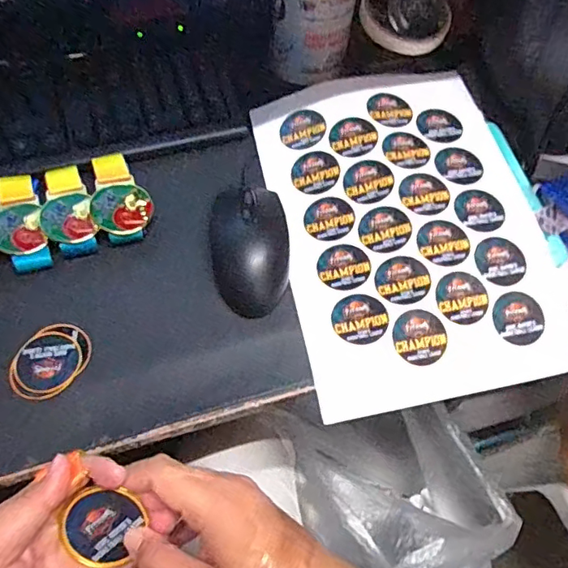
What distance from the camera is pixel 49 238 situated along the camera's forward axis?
41.5cm

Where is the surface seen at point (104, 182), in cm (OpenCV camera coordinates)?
(-14.6, -8.3, 43.5)

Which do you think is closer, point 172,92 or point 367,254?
point 367,254

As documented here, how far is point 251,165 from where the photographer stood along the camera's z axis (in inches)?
18.83

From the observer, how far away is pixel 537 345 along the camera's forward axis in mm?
410

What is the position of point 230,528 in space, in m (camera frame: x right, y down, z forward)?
(-0.027, 0.124, 0.271)

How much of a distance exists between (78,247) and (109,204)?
4.3cm

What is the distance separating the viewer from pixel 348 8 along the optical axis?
490 mm

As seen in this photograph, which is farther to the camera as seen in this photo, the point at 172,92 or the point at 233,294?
the point at 172,92

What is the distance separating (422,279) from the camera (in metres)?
0.413

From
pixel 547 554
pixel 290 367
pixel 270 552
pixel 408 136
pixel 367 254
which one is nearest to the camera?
pixel 270 552

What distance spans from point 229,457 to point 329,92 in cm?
35.1

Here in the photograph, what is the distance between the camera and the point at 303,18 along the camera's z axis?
48.2cm

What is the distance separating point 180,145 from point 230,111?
2.37 inches

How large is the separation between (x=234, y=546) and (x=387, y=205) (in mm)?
284

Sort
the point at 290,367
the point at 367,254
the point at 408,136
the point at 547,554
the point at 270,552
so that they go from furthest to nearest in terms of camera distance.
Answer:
the point at 547,554 > the point at 408,136 > the point at 367,254 > the point at 290,367 > the point at 270,552

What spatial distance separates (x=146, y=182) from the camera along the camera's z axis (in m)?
0.448

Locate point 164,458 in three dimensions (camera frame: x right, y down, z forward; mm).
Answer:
(-66, 96, 295)

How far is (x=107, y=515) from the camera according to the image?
11.69 inches

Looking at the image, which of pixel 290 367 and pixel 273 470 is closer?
pixel 290 367

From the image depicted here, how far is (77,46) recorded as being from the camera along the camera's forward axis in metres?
0.495

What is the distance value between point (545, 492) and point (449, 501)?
12.2 centimetres

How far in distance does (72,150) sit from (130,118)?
0.057 metres
